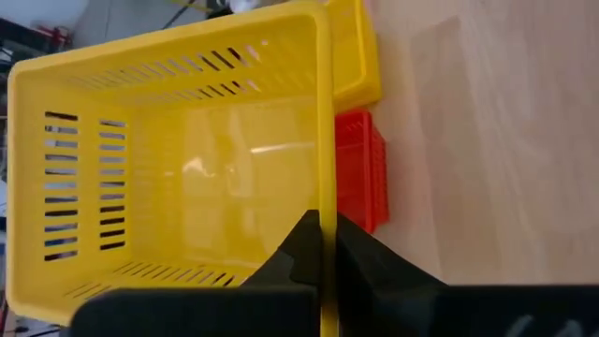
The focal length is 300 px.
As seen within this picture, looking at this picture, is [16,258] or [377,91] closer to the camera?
[16,258]

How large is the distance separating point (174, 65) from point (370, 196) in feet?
0.59

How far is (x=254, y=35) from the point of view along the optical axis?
0.349 feet

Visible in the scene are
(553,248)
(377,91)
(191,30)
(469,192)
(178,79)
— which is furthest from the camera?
(377,91)

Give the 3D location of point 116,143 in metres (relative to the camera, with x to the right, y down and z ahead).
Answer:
(-0.111, -0.017, 0.180)

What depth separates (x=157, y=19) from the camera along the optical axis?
335.0 cm

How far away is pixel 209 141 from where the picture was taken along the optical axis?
0.17 metres

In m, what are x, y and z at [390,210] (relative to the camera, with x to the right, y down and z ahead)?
(0.089, 0.039, 0.305)

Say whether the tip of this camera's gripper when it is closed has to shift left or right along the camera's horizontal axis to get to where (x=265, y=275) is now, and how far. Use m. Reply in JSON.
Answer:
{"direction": "left", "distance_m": 0.017}

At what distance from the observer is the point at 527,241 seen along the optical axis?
0.745 feet

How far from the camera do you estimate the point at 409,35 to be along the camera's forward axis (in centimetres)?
32.3

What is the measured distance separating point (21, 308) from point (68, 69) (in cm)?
11.1

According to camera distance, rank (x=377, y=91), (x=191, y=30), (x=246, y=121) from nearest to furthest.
(x=191, y=30) < (x=246, y=121) < (x=377, y=91)

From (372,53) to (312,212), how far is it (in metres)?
0.26

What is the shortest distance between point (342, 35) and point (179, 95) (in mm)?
262

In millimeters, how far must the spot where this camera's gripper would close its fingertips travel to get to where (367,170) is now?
157

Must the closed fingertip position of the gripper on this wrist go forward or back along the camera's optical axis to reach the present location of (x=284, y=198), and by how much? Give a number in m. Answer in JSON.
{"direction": "forward", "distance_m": 0.046}

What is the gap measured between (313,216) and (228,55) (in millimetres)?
72

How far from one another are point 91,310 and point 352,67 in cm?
36.3

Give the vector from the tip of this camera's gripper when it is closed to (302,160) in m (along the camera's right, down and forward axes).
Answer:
(-0.010, -0.025, 0.044)

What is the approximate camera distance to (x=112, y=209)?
0.587ft

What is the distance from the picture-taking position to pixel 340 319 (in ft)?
0.28

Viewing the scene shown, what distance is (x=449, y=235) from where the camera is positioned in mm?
264

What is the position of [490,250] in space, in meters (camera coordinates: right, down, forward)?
(0.152, 0.063, 0.242)

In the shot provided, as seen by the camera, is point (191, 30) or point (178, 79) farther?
point (178, 79)

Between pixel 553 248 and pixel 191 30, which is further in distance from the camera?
pixel 553 248

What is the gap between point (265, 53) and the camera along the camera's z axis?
0.12 meters
